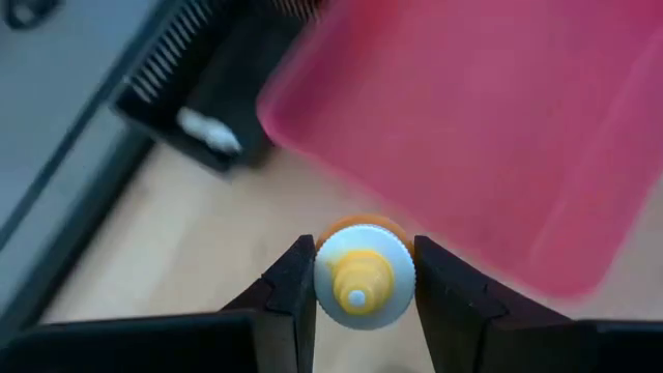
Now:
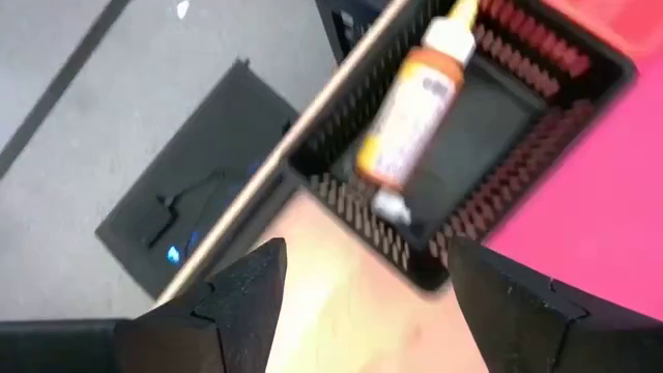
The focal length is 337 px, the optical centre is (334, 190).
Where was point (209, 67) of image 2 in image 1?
hidden
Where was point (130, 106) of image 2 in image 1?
hidden
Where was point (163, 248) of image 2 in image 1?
hidden
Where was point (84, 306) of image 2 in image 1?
out of view
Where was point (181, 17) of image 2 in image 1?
hidden
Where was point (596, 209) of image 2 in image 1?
[396, 114]
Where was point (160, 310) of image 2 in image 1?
on the gripper
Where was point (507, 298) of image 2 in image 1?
on the gripper
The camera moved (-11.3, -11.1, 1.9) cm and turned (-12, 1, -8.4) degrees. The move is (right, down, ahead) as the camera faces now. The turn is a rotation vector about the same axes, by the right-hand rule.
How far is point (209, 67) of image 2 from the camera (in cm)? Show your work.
Match in image 1: hidden, so can't triangulate
Depth ≈ 114.0 cm
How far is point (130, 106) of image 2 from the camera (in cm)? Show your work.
Match in image 1: hidden, so can't triangulate
Depth ≈ 118.2 cm
